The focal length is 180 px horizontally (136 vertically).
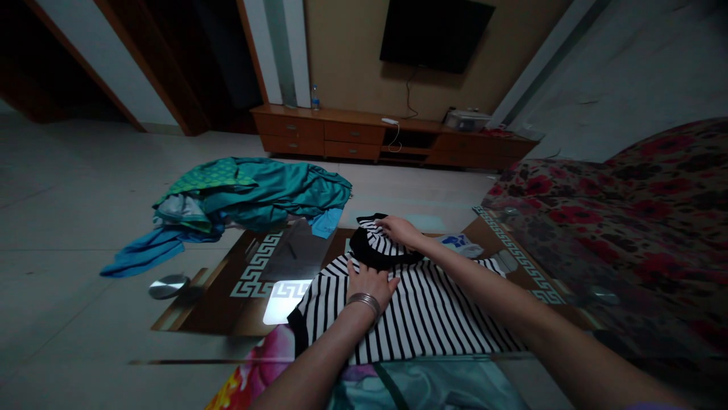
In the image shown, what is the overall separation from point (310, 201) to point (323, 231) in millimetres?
118

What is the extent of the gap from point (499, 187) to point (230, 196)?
1410 mm

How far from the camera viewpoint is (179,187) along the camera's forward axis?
1.173ft

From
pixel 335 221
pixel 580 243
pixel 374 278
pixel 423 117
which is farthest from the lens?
pixel 423 117

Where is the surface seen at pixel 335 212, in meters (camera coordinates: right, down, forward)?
(-0.094, 0.006, 0.535)

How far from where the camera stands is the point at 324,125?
1.42 meters

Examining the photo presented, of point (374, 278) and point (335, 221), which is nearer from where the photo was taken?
point (374, 278)

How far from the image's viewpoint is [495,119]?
1.86 meters

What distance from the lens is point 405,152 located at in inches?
67.30

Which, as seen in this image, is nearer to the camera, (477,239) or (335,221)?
(335,221)

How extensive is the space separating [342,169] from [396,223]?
1391 mm

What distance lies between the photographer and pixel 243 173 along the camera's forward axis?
400 mm

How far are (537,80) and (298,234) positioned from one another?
101.60 inches

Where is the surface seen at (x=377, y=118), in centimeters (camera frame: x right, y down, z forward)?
(9.8, -112.7, 162.6)

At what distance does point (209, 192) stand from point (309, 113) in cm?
172.4

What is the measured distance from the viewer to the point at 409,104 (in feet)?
5.54

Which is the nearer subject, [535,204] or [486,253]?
[486,253]

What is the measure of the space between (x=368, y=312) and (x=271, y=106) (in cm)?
205.6

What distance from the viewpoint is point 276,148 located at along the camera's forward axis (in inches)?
63.53

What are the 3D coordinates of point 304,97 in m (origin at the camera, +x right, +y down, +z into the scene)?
(-0.538, -1.306, 1.531)

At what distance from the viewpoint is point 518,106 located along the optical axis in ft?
5.63

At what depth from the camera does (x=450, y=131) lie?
5.416ft

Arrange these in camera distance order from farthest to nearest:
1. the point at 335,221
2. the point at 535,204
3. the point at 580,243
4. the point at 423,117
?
the point at 423,117, the point at 535,204, the point at 580,243, the point at 335,221
